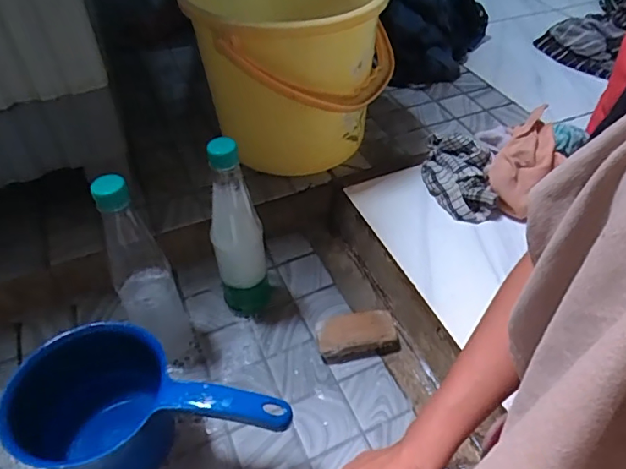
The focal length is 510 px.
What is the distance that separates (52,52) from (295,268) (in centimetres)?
40.2

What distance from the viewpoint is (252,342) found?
0.65 meters

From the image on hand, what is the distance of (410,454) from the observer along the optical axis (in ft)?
1.31

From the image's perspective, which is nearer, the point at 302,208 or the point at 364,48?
the point at 364,48

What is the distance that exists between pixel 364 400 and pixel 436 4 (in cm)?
70.2

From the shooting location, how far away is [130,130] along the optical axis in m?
0.77

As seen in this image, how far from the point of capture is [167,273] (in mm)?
585

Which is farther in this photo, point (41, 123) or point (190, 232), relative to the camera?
point (190, 232)

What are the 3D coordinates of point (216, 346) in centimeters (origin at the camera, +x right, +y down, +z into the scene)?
(-11.9, 14.0, 65.1)

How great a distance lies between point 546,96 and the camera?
3.059 feet

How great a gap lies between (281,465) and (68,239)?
0.42m

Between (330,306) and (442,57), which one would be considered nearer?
(330,306)

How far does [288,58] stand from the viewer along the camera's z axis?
0.59 m

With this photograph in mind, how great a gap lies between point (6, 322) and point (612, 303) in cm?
71.0

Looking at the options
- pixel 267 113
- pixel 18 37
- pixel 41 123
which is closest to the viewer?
pixel 18 37

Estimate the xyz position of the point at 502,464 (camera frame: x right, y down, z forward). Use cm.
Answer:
(8.0, 9.6, 21.4)

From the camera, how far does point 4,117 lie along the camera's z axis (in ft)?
1.93

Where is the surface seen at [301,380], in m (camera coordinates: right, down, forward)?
(-0.013, 0.173, 0.615)

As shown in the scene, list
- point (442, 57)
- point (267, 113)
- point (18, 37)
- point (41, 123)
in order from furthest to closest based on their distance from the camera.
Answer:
point (442, 57)
point (267, 113)
point (41, 123)
point (18, 37)

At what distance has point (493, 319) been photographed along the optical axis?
16.11 inches

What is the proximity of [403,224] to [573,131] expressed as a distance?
0.28m

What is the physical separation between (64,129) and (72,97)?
4.7 cm

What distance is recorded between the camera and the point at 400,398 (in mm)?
597
